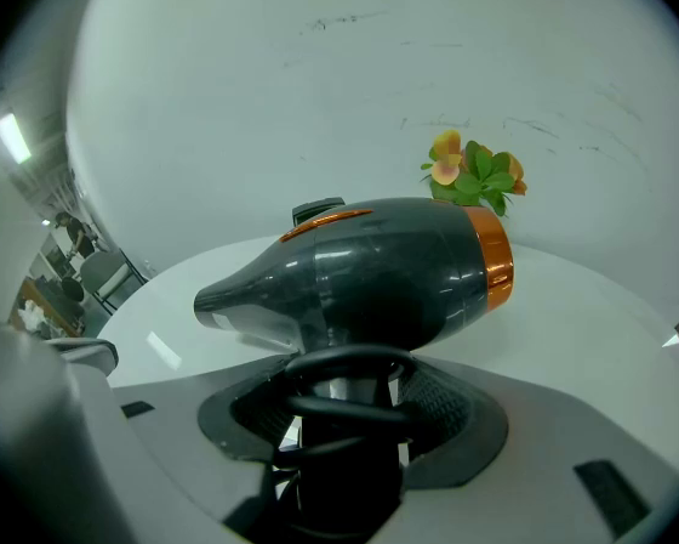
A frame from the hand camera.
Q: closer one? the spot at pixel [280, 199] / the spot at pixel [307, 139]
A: spot at pixel [307, 139]
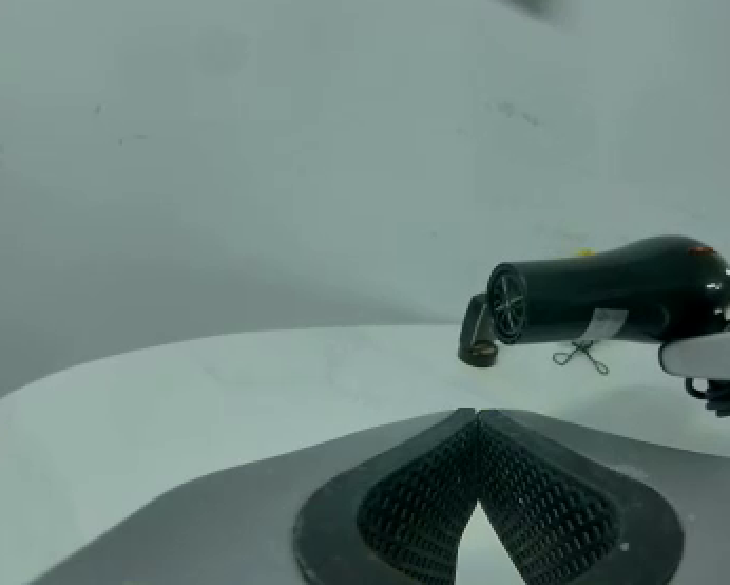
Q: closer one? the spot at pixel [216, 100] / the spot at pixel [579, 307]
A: spot at pixel [579, 307]
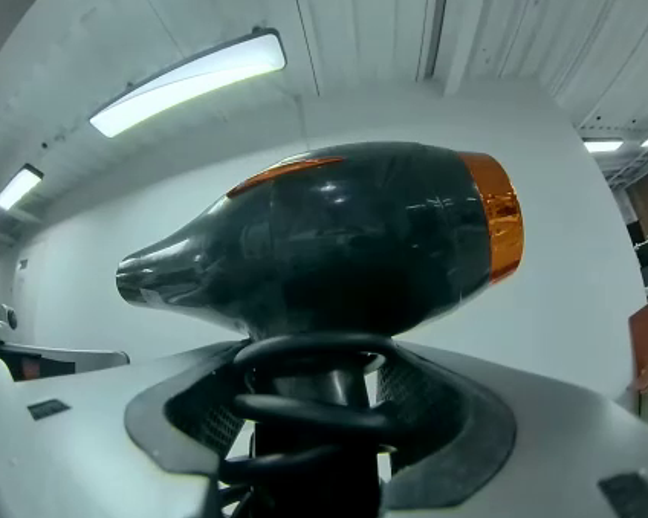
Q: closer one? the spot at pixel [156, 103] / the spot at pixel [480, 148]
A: spot at pixel [156, 103]
